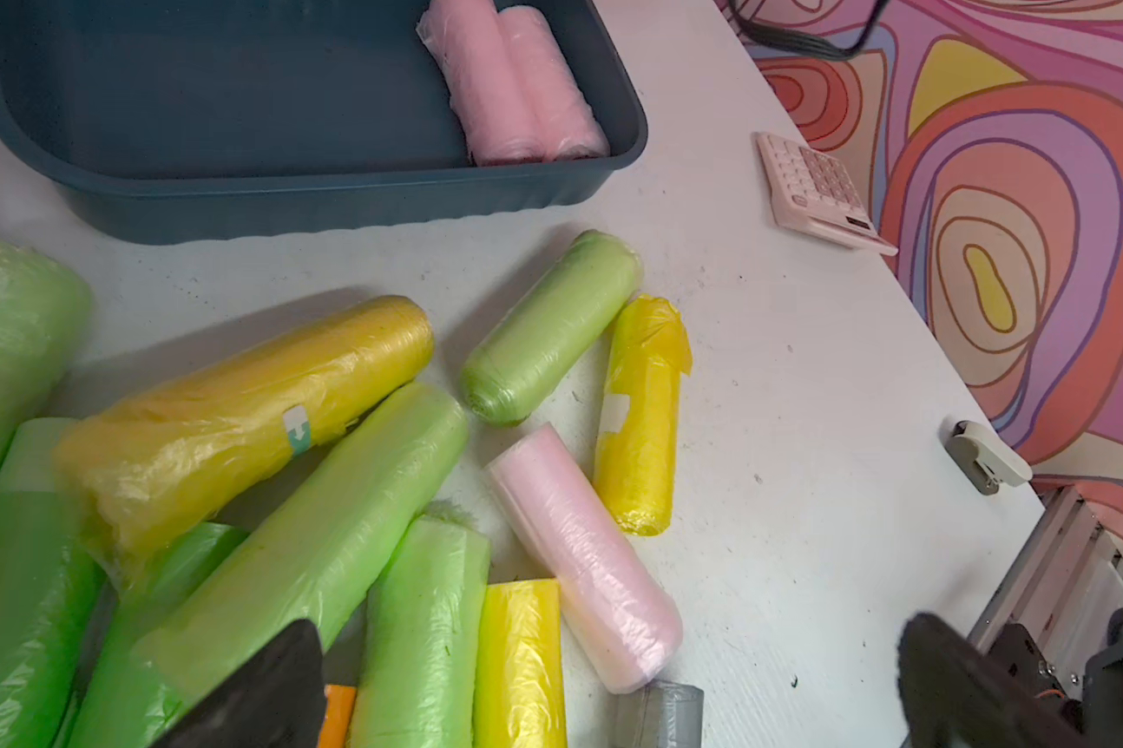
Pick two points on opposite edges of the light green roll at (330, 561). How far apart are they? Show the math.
Physical size ≈ 4.9 cm
Edge pixels: (277, 509), (364, 595)
Size in the image = √((364 − 277)² + (595 − 509)²) = 122 px
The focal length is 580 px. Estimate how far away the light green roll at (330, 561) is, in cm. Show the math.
Distance from the camera = focal length × physical size / size in the image = 580 × 4.9 / 122 = 23.3 cm
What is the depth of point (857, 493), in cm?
46.8
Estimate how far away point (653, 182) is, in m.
0.514
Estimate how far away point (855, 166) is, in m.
0.697
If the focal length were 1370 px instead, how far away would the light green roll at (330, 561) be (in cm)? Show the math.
Distance from the camera = focal length × physical size / size in the image = 1370 × 4.9 / 122 = 55.0 cm
